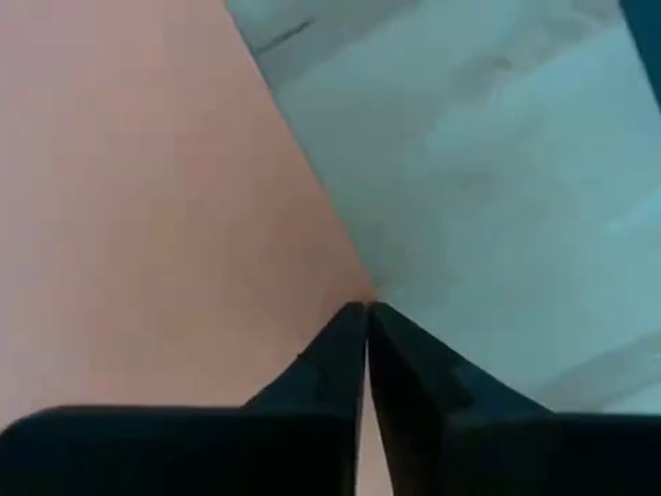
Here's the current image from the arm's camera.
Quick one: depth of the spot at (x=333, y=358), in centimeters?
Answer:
7.4
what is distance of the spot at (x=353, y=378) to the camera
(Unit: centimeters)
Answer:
6.8
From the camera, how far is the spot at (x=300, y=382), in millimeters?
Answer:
66
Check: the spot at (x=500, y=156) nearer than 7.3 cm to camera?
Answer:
no
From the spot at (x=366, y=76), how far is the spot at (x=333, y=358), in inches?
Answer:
2.4
